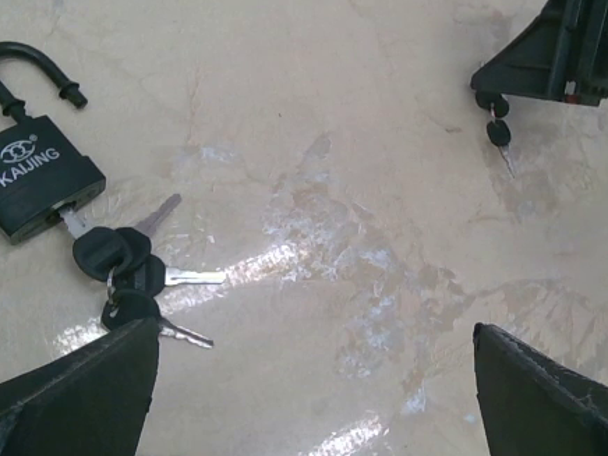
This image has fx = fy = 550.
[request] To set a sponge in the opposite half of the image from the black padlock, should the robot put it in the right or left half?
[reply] right
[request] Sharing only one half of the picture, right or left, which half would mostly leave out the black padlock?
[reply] right
